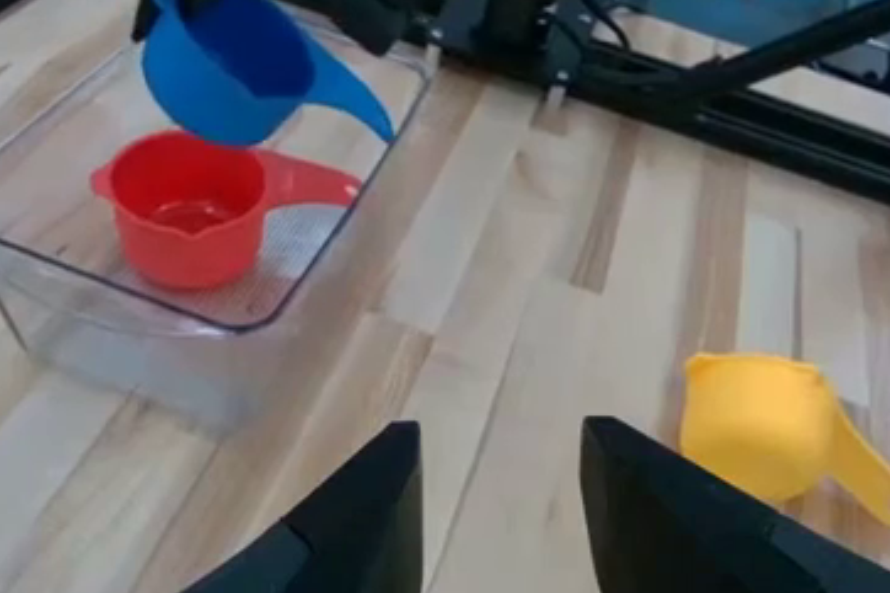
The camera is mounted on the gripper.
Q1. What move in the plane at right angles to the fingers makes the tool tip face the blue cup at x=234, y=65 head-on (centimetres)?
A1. left 9.8, up 3.9

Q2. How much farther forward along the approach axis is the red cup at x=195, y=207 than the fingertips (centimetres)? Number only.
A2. 37.6

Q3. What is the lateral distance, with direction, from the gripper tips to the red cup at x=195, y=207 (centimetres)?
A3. left 15.2

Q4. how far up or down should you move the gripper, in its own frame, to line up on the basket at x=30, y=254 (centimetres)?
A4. down 3.6

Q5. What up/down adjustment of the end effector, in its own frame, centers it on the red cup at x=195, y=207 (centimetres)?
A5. down 4.7

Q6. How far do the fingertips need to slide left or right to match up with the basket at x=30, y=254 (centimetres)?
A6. left 18.1

